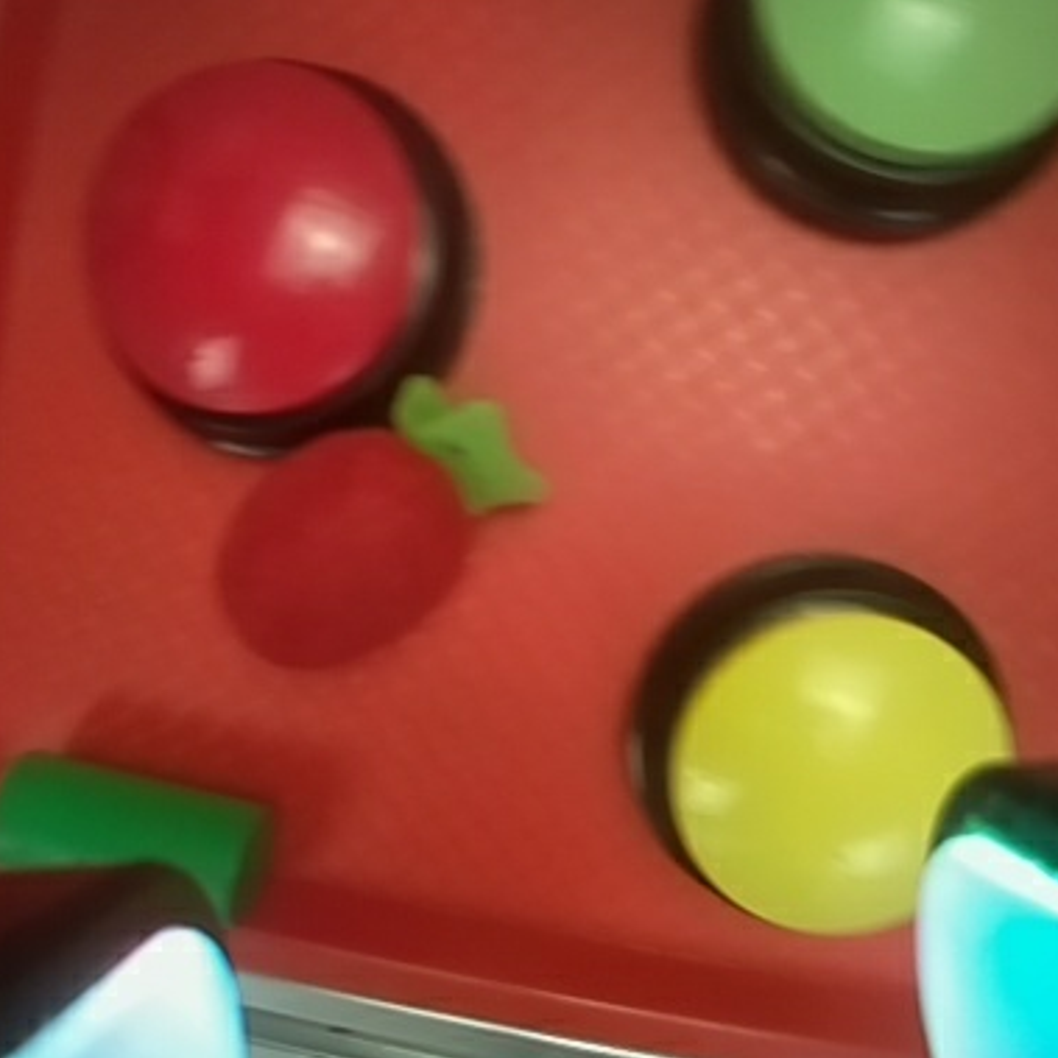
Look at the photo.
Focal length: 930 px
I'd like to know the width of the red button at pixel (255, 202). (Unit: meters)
0.069 meters
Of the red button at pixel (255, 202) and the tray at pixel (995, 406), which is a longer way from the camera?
the tray
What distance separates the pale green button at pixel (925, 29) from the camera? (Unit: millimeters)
167 millimeters
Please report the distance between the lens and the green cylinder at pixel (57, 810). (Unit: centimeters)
19.8 centimeters
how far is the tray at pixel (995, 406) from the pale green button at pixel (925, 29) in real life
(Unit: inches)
3.2 inches
